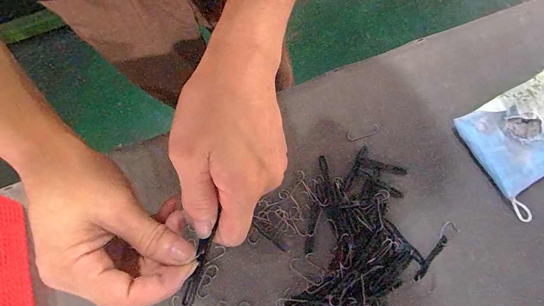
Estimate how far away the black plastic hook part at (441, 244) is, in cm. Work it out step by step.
Endpoints: (455, 225), (413, 280)
Physical span ≈ 8.9 cm
Apparent span = √((455 - 413)² + (280 - 225)²) = 69 px
Focal length ≈ 290 px
Distance = focal length · physical span / apparent span = 290 · 8.9 / 69 = 37.4 cm
